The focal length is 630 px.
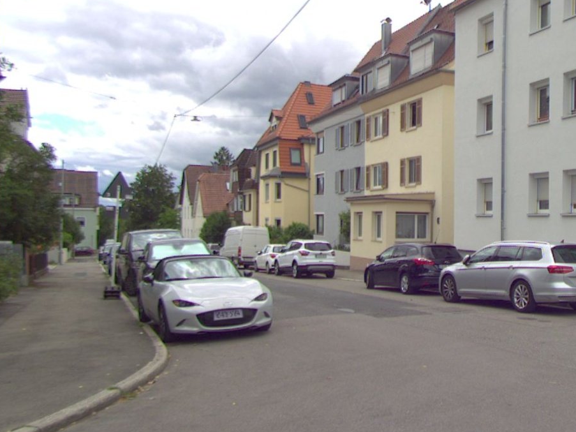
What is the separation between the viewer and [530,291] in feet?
40.0

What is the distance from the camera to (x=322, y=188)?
47.2m

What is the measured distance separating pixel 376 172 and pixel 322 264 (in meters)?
12.2

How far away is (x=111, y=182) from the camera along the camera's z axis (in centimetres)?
1875

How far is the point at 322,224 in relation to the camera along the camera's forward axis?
4728cm

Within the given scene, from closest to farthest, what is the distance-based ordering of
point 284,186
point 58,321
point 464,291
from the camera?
1. point 58,321
2. point 464,291
3. point 284,186

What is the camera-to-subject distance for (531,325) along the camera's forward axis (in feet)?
32.5

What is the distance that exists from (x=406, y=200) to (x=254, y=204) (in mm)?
39263

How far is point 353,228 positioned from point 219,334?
24.2 metres

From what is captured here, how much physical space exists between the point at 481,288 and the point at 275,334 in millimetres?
5866

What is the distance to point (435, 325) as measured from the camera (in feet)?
33.4

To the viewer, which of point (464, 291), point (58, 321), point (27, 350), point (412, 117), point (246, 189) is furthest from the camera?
point (246, 189)

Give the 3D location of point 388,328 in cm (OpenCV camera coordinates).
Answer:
(162, 174, 1006)

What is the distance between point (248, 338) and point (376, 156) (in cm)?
2859

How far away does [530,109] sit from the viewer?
19.3m

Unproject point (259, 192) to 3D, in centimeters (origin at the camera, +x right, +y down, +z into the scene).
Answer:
(-260, -228, 6504)

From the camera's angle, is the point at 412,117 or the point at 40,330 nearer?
the point at 40,330

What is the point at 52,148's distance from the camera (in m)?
24.7

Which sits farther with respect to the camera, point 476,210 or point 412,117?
point 412,117

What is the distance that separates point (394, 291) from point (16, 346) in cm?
1107

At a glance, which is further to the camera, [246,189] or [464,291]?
[246,189]

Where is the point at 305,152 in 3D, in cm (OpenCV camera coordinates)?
(170, -544, 5738)

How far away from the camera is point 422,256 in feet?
56.0
